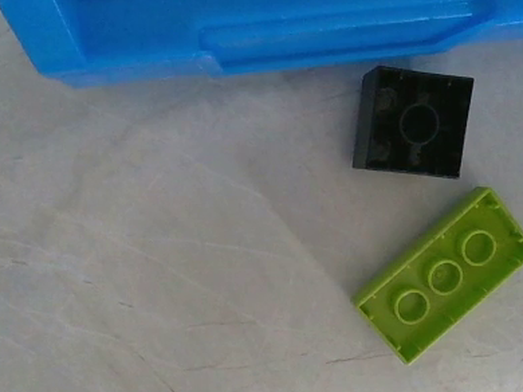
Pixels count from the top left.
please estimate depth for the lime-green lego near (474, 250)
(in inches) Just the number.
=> 7.6
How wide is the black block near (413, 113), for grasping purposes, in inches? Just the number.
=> 1.3
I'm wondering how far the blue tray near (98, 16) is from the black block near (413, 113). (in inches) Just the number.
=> 3.8
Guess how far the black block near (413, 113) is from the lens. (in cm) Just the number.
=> 16.7
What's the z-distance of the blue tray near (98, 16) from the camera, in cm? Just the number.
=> 11.9
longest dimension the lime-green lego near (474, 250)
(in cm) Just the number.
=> 6.3
